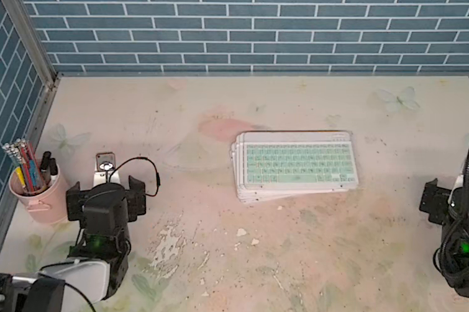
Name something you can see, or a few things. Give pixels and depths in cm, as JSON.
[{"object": "white key keyboard", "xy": [246, 196], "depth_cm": 98.6}]
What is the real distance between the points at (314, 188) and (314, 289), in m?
0.210
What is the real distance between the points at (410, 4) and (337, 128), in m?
0.346
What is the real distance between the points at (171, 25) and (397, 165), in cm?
64.5
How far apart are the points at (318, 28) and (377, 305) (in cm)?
65.3
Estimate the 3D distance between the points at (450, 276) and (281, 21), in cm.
68.7
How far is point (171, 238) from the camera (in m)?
0.938
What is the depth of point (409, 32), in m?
1.175
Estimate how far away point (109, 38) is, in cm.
118.0
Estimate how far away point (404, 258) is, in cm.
91.9
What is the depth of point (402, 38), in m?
1.190
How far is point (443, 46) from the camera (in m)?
1.210
